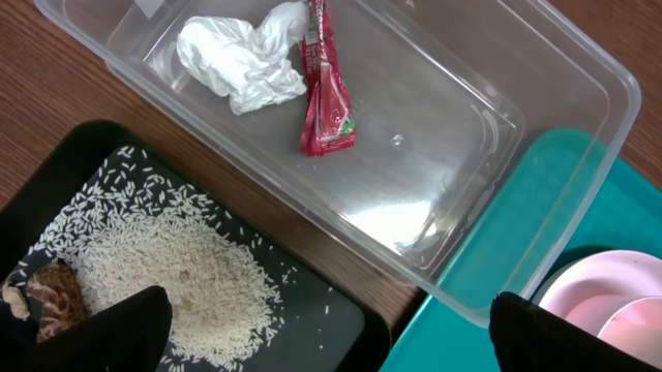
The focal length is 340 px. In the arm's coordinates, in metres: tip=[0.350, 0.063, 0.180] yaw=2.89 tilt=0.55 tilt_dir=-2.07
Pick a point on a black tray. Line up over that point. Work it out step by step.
Black tray: at (93, 141)
Spot straight below the gripper: (297, 243)
Offset right in the picture ≈ -0.147 m
Offset up in the picture ≈ 0.076 m
Picture right, in the arm's axes = (cos(yaw), sin(yaw)) = (cos(2.89), sin(2.89)) = (-0.969, 0.249)
Picture up, in the arm's axes = (-sin(yaw), cos(yaw)) = (-0.249, -0.969)
Move = offset right * picture right + offset up * picture up = -0.147 * (-0.969, 0.249) + 0.076 * (-0.249, -0.969) = (0.124, -0.110) m
Goal = tip + move = (0.350, 0.063) + (0.124, -0.110) = (0.474, -0.047) m
Length of the move = sqrt(0.124^2 + (-0.110)^2) = 0.166 m
Lined up before moving (within 0.02 m)? 0.166 >= 0.02, so no
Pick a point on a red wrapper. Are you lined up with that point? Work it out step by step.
Red wrapper: at (329, 129)
Spot straight below the gripper: (297, 243)
Offset right in the picture ≈ 0.021 m
Offset up in the picture ≈ 0.089 m
Picture right, in the arm's axes = (cos(yaw), sin(yaw)) = (cos(2.89), sin(2.89)) = (-0.969, 0.249)
Picture up, in the arm's axes = (-sin(yaw), cos(yaw)) = (-0.249, -0.969)
Move = offset right * picture right + offset up * picture up = 0.021 * (-0.969, 0.249) + 0.089 * (-0.249, -0.969) = (-0.043, -0.081) m
Goal = tip + move = (0.350, 0.063) + (-0.043, -0.081) = (0.307, -0.018) m
Length of the move = sqrt((-0.043)^2 + (-0.081)^2) = 0.092 m
Lined up (within 0.02 m)? 0.092 >= 0.02, so no
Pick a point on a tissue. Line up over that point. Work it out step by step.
Tissue: at (233, 55)
Spot straight below the gripper: (297, 243)
Offset right in the picture ≈ -0.047 m
Offset up in the picture ≈ 0.129 m
Picture right, in the arm's axes = (cos(yaw), sin(yaw)) = (cos(2.89), sin(2.89)) = (-0.969, 0.249)
Picture up, in the arm's axes = (-sin(yaw), cos(yaw)) = (-0.249, -0.969)
Move = offset right * picture right + offset up * picture up = -0.047 * (-0.969, 0.249) + 0.129 * (-0.249, -0.969) = (0.013, -0.137) m
Goal = tip + move = (0.350, 0.063) + (0.013, -0.137) = (0.363, -0.074) m
Length of the move = sqrt(0.013^2 + (-0.137)^2) = 0.138 m
Lined up before moving (within 0.02 m)? 0.138 >= 0.02, so no
